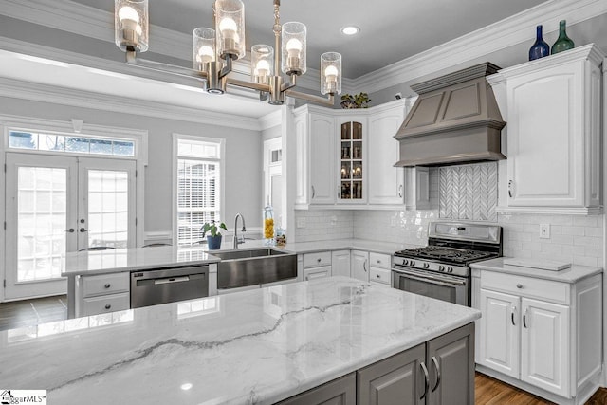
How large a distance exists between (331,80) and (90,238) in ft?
16.3

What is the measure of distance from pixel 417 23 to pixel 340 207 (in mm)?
2058

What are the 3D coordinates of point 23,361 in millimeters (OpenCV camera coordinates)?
(-800, 455, 1041)

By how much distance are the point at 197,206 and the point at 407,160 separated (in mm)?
4093

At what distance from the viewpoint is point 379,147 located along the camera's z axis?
4.13 meters

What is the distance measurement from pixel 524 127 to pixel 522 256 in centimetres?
111

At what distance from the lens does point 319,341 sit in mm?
1197

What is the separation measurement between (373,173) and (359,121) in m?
0.63

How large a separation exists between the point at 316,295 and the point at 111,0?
2903 millimetres

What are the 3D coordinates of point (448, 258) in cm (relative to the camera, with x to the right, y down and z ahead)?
(122, 47, 308)

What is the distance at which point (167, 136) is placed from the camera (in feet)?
20.0

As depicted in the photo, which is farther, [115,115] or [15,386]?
[115,115]

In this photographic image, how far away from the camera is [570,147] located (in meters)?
2.60

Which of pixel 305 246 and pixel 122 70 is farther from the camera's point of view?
pixel 305 246

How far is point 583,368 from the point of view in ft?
8.33

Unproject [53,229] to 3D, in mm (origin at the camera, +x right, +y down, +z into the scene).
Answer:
(-3642, 387, 5316)

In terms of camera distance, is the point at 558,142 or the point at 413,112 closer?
the point at 558,142

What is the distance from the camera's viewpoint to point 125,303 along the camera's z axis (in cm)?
265

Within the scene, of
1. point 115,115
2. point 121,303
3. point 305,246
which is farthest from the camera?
point 115,115

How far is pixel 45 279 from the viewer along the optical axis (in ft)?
17.5

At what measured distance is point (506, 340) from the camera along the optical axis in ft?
8.88

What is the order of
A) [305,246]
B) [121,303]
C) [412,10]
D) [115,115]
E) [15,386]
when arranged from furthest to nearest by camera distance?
[115,115]
[305,246]
[412,10]
[121,303]
[15,386]

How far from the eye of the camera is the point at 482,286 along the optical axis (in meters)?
2.84
